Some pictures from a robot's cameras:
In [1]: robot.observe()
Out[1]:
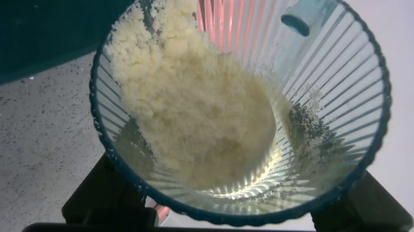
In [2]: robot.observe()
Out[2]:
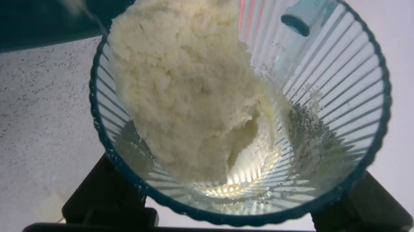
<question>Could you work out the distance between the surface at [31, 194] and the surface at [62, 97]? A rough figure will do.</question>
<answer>I get 31 centimetres.</answer>
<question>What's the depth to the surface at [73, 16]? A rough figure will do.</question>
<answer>I'd say 12 centimetres.</answer>
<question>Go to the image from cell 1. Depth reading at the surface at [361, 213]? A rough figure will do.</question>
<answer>Approximately 7 centimetres.</answer>
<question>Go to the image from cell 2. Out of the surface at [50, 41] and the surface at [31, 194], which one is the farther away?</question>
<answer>The surface at [31, 194], it's more distant.</answer>
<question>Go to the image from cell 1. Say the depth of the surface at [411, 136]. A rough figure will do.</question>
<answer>About 39 centimetres from the camera.</answer>
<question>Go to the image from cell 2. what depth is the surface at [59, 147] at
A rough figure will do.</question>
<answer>Estimated at 39 centimetres.</answer>
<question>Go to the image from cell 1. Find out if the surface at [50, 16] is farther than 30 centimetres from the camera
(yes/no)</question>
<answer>No</answer>
